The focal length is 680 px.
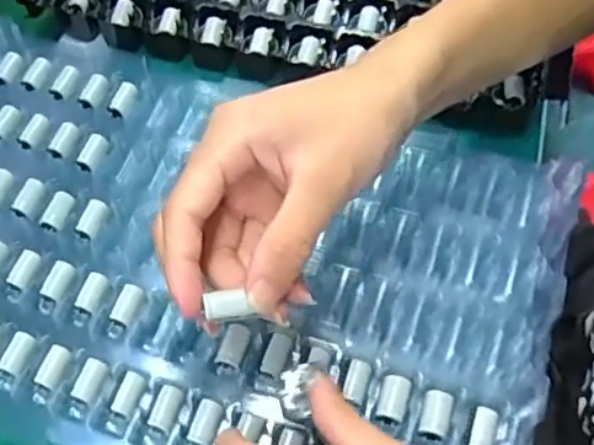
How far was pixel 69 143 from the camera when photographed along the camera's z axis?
1.277 feet

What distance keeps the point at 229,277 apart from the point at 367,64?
109mm

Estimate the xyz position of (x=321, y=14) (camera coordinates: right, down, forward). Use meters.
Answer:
(0.015, -0.142, 0.482)

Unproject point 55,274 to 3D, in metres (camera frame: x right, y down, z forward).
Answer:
(-0.126, 0.027, 0.342)

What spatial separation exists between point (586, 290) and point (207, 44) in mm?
299

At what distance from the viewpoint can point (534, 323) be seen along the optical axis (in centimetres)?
35.1

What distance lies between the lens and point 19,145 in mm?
387

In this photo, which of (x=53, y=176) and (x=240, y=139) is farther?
(x=53, y=176)

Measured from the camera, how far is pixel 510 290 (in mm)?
363

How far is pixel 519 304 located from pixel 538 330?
16 mm

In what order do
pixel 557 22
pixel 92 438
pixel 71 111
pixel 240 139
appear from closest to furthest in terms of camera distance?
pixel 240 139 < pixel 92 438 < pixel 557 22 < pixel 71 111

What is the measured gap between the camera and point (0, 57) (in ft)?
1.380

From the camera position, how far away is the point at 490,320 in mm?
353

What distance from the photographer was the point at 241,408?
313mm

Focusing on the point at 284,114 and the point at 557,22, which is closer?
the point at 284,114

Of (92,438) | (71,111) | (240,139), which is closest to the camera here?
(240,139)

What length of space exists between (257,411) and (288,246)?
9.1 centimetres

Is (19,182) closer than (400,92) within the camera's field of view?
No

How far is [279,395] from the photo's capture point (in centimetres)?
31.6

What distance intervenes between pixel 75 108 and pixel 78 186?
5.8 centimetres

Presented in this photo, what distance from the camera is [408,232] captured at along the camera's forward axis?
37.6cm

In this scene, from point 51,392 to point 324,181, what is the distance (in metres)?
0.164

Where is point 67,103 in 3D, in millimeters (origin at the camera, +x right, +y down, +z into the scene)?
(-140, -72, 405)
